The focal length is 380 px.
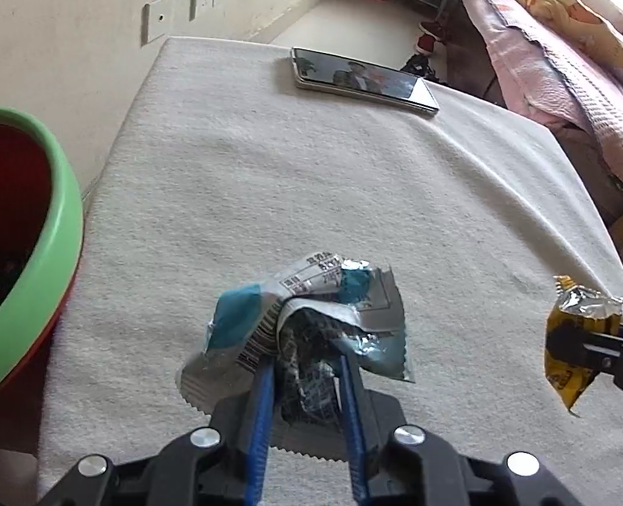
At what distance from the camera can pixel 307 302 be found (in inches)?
4.81

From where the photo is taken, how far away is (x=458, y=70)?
4.185 ft

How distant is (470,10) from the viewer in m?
1.305

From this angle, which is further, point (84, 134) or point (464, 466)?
point (84, 134)

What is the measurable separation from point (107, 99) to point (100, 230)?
521mm

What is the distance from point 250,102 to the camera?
0.309 metres

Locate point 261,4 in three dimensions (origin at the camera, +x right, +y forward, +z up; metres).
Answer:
(-0.165, 1.049, 0.832)

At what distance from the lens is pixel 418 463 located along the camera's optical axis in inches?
2.69

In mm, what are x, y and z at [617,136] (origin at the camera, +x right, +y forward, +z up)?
(565, 498, 225)

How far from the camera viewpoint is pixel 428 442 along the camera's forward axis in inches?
2.91

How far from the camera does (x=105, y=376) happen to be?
164mm

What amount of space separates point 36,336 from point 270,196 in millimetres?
172

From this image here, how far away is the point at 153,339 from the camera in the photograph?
0.182 metres

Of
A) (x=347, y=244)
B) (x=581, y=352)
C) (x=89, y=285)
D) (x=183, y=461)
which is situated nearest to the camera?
(x=183, y=461)

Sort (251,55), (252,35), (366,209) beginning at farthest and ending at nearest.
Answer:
(252,35) → (251,55) → (366,209)

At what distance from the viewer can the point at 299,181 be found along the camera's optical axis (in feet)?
0.882

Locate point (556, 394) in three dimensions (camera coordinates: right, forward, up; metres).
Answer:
(0.185, 0.223, -0.104)

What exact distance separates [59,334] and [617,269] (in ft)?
1.734

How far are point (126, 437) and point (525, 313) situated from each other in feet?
0.927

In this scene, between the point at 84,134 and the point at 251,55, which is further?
the point at 84,134

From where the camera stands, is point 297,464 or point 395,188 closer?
point 297,464

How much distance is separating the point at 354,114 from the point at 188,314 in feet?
0.794

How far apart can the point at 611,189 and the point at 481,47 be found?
0.748 metres
